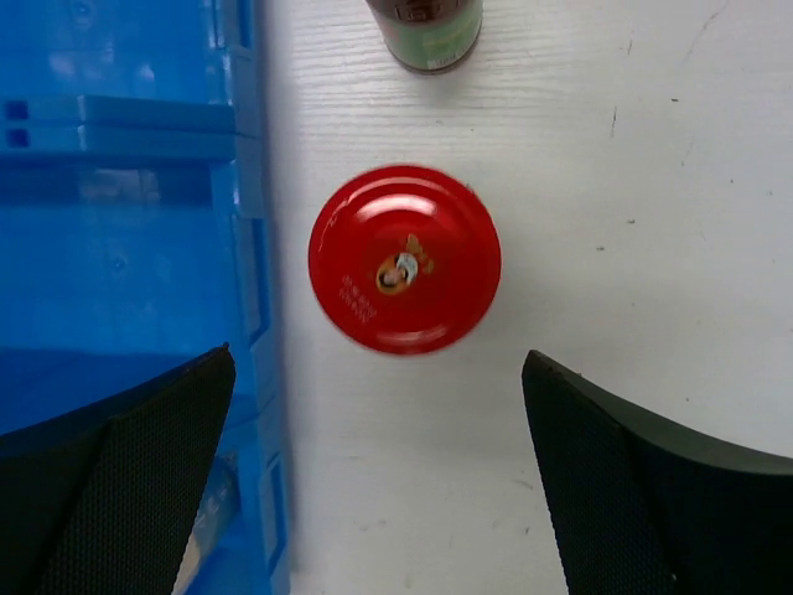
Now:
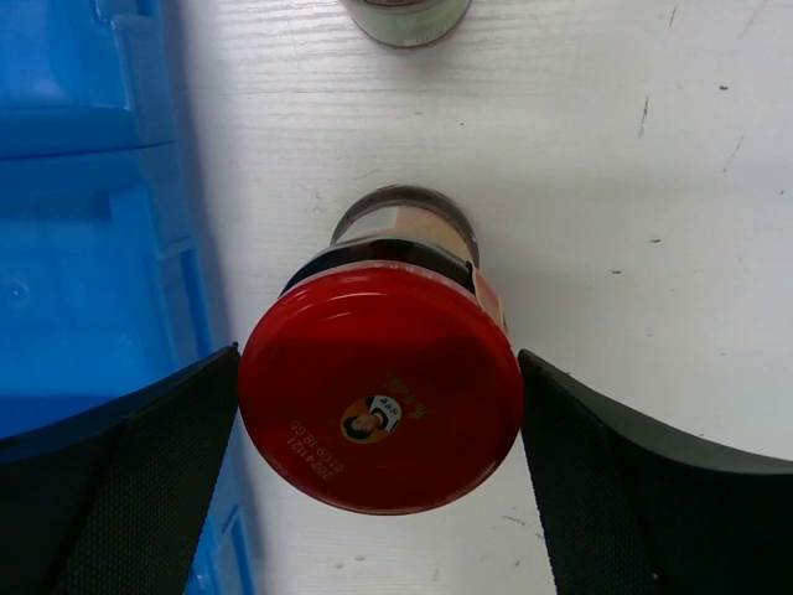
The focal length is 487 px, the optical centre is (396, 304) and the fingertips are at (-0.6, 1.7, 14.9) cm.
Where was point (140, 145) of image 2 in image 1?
[236, 132]
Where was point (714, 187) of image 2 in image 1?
[675, 177]
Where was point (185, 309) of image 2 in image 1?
[253, 266]
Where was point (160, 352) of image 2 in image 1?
[233, 297]
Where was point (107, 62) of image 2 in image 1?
[217, 73]
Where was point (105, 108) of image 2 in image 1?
[215, 105]
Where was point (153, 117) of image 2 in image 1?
[246, 115]
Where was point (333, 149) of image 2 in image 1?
[373, 150]
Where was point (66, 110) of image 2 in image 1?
[185, 103]
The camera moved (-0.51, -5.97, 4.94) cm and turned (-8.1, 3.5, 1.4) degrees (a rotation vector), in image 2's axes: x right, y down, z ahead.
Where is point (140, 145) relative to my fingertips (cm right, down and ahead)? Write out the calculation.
In image 1: (236, 132)
Lens distortion: small
With the camera's turn undone = (236, 132) rotated by (8.1, -3.5, -1.4) degrees = (185, 49)
Disparity in y = 49 − 145 = -96 px
Pixels from centre = 49 − 304 = -255 px
Depth = (focal length × move down − pixels from centre × move ahead) / disparity = (487 × (-5.97) − (-255) × 4.94) / (-96) = (-2907.39 − (-1259.7)) / (-96) = -1647.69 / (-96) = 17.2 cm
Right of the camera ≈ -9.2 cm
Down from the camera ≈ -5.7 cm
From the fingertips = (right, down, depth) − fingertips = (-9.2, -5.7, 17.2) − (-0.6, 1.7, 14.9) = (-8.6, -7.4, 2.3) cm
Between the fingers? no
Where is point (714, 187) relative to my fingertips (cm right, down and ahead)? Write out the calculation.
In image 1: (675, 177)
Lens distortion: small
With the camera's turn undone = (675, 177) rotated by (8.1, -3.5, -1.4) degrees = (645, 99)
Disparity in y = 99 − 187 = -88 px
Pixels from centre = 99 − 304 = -205 px
Depth = (focal length × move down − pixels from centre × move ahead) / disparity = (487 × (-5.97) − (-205) × 4.94) / (-88) = (-2907.39 − (-1012.7)) / (-88) = -1894.69 / (-88) = 21.5 cm
Right of the camera ≈ 14.2 cm
Down from the camera ≈ -5.3 cm
From the fingertips = (right, down, depth) − fingertips = (14.2, -5.3, 21.5) − (-0.6, 1.7, 14.9) = (14.8, -7.0, 6.6) cm
Between the fingers? no
